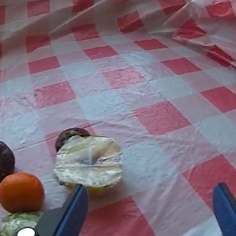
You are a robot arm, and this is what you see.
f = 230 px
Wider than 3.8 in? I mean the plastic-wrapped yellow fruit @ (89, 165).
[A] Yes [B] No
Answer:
[B] No
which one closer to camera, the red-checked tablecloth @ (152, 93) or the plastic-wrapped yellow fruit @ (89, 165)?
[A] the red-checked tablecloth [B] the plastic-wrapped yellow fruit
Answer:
[B] the plastic-wrapped yellow fruit
